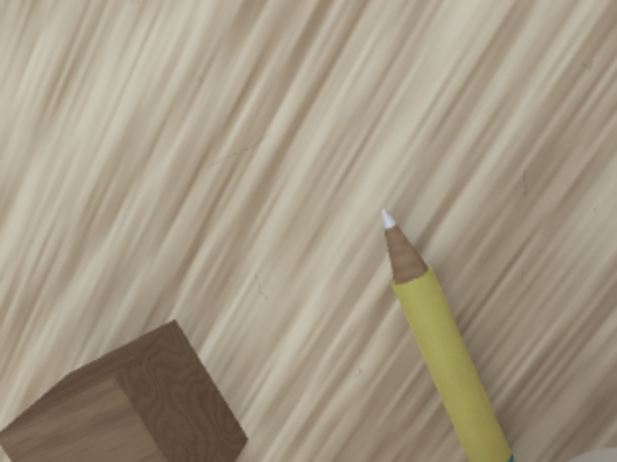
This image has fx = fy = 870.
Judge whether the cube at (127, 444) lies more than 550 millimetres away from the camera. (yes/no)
no
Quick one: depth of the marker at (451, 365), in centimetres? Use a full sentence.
The depth of the marker at (451, 365) is 26.1 centimetres.
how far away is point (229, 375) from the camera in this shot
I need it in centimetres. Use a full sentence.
The camera sees point (229, 375) at a depth of 29.4 centimetres.
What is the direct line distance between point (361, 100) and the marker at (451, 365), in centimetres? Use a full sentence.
The 3D distance between point (361, 100) and the marker at (451, 365) comes to 8.3 centimetres.
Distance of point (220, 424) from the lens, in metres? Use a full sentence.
From the viewpoint of this photo, point (220, 424) is 0.286 metres away.
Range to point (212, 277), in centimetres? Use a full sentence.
The distance between the lens and point (212, 277) is 28.6 centimetres.
